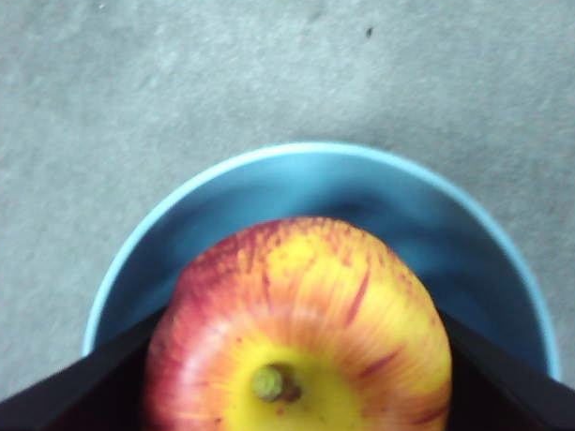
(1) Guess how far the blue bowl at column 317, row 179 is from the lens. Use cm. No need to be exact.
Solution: 13 cm.
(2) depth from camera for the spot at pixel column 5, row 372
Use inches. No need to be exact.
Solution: 6 in.
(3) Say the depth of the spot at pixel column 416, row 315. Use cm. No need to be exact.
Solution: 8 cm.
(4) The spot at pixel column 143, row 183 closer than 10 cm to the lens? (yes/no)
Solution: No.
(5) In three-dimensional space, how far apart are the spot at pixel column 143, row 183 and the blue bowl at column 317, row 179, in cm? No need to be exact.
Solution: 8 cm.
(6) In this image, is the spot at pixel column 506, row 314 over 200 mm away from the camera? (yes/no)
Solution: No.
